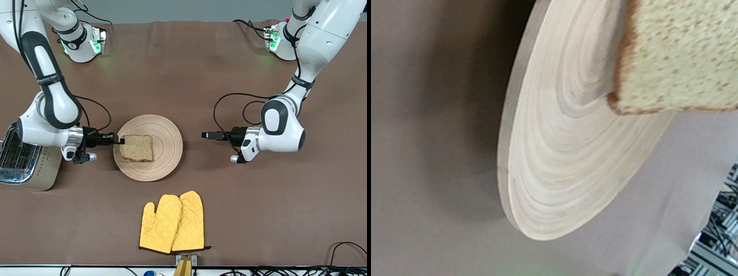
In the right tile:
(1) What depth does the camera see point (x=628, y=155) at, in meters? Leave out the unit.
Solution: 0.474
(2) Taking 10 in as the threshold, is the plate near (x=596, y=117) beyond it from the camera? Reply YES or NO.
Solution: YES.
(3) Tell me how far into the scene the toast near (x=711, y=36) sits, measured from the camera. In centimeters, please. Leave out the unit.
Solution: 39.8
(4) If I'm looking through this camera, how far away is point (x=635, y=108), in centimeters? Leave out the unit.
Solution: 41.2
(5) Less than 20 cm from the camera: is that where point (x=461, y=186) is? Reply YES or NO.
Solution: NO.
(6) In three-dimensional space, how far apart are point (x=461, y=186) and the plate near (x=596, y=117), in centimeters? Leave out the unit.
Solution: 13.3
